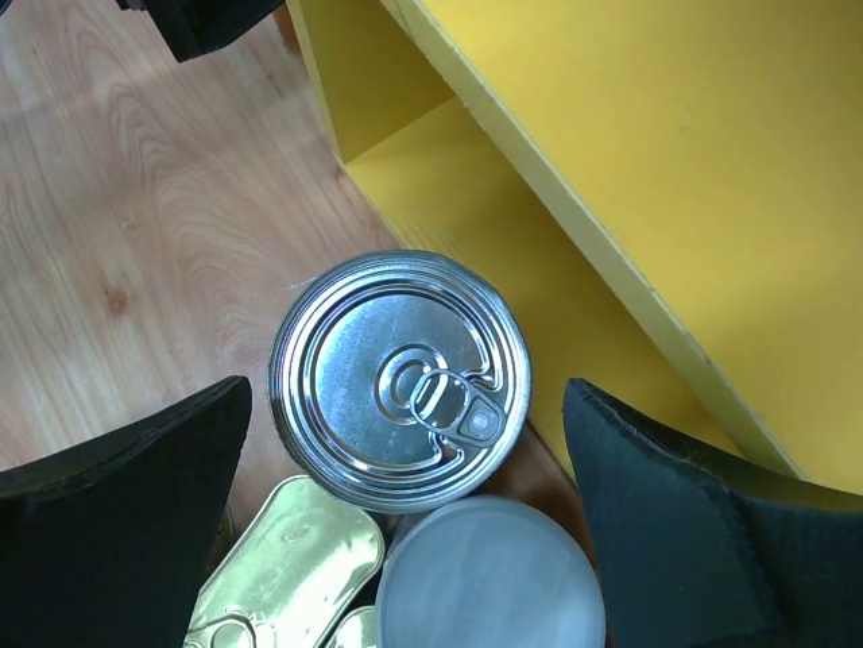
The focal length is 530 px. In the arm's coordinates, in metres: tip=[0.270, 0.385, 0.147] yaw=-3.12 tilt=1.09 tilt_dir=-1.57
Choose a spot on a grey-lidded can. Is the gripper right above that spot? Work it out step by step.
Grey-lidded can: pixel (399, 365)
Going straight down, the gripper lands at: (405, 396)
Offset right in the picture: about -0.002 m
Offset up in the picture: about 0.010 m
Picture right, in the arm's axes = (cos(yaw), sin(yaw)) = (cos(-3.12), sin(-3.12)) = (-1.000, -0.022)
Picture up, in the arm's axes = (-sin(yaw), cos(yaw)) = (0.022, -1.000)
Move = offset right * picture right + offset up * picture up = -0.002 * (-1.000, -0.022) + 0.010 * (0.022, -1.000) = (0.002, -0.010) m
Goal = tip + move = (0.270, 0.385) + (0.002, -0.010) = (0.272, 0.375) m
Distance to move = sqrt(0.002^2 + (-0.010)^2) = 0.010 m
Lined up (within 0.02 m)? 0.010 < 0.02, so yes
